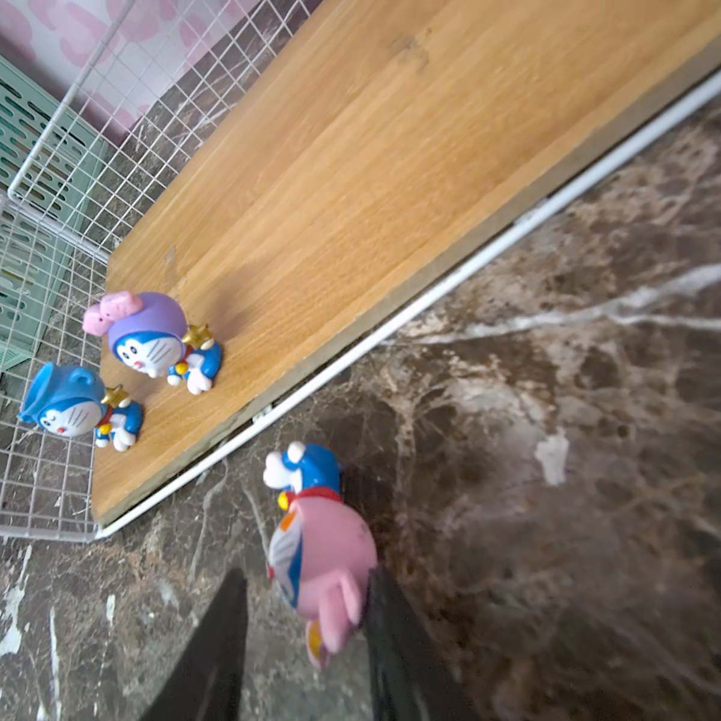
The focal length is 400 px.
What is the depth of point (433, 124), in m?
0.141
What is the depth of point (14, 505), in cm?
29.1
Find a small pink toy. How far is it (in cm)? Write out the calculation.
Location: (321, 551)
Edge pixels: (271, 452), (354, 629)
Span in pixels = sqrt((354 - 271)**2 + (629 - 452)**2) = 195 px
Physical span ~ 5.0 cm
Distance = focal length * physical span / span in pixels = 400 * 5.0 / 195 = 10.3 cm
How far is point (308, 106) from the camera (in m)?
0.196
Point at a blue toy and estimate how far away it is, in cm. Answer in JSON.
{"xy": [69, 404], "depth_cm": 16.7}
